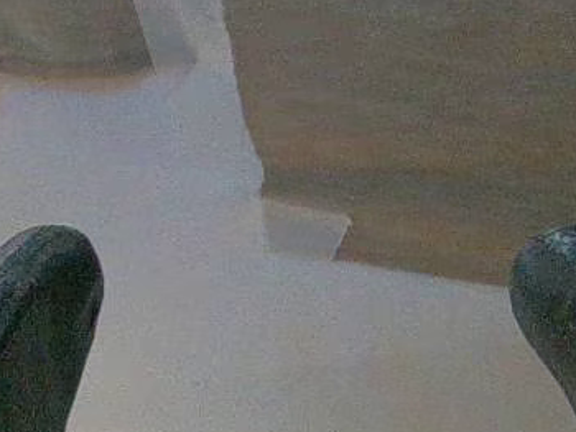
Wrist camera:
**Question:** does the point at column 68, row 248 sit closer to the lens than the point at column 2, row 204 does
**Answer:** Yep

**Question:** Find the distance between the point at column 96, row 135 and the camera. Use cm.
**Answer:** About 36.6 centimeters

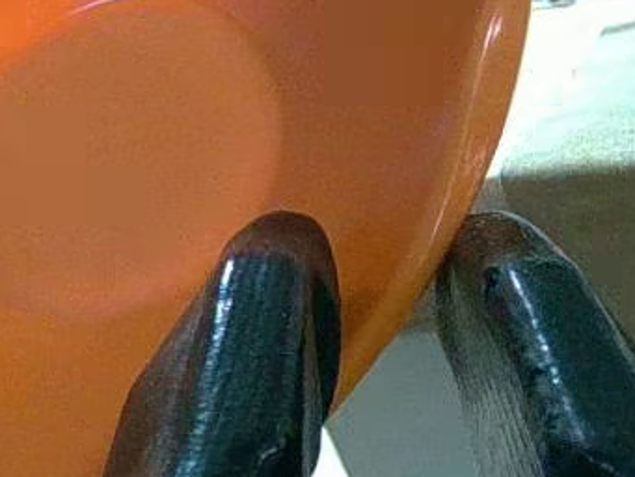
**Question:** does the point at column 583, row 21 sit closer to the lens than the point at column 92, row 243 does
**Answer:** Nope

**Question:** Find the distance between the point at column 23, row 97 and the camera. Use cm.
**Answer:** About 18.6 centimeters

